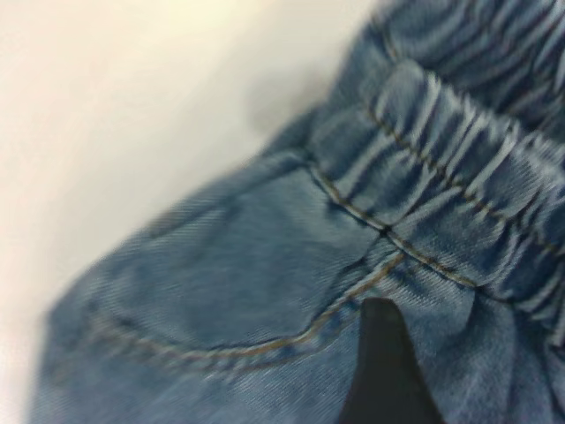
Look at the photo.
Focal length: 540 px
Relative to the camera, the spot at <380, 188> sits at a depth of 0.22 m.
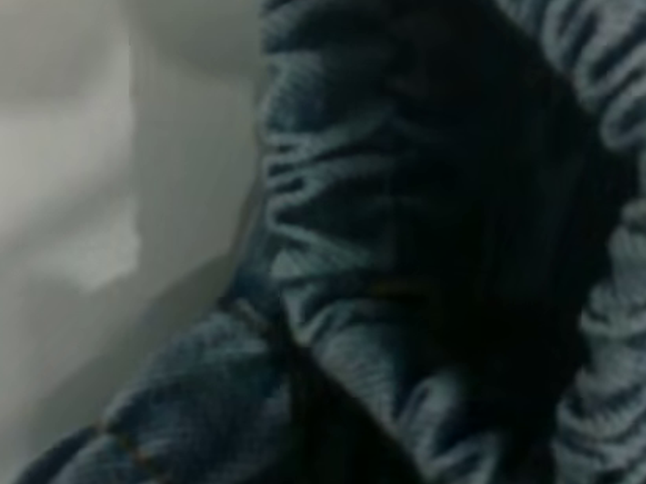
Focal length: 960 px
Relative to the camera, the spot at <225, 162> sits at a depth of 0.14 m.
